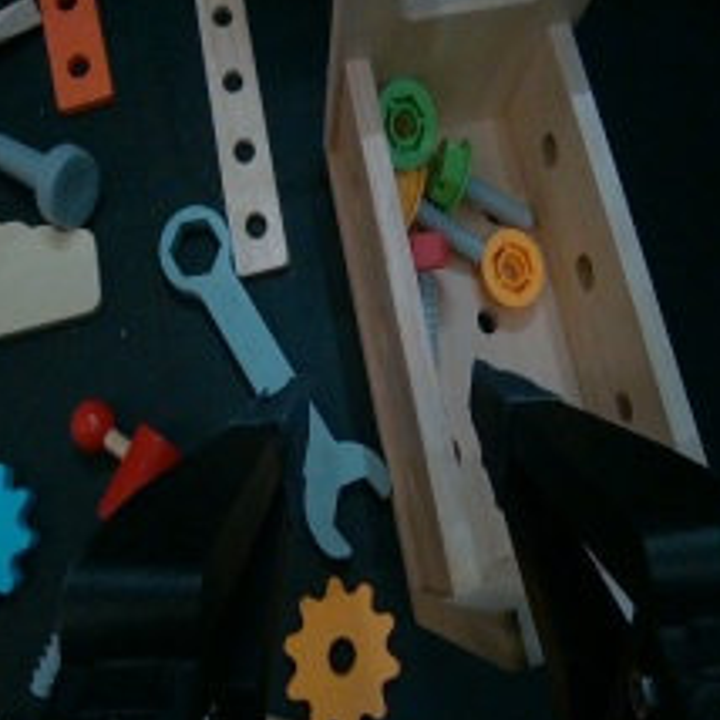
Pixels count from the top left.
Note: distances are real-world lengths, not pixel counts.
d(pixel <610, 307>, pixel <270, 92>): 7.1 inches
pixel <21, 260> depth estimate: 9.1 inches
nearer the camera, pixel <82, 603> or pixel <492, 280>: pixel <82, 603>
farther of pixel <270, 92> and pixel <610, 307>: pixel <270, 92>
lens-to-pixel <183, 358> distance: 9.3 inches
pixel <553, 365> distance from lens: 9.8 inches
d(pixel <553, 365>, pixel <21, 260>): 9.6 inches
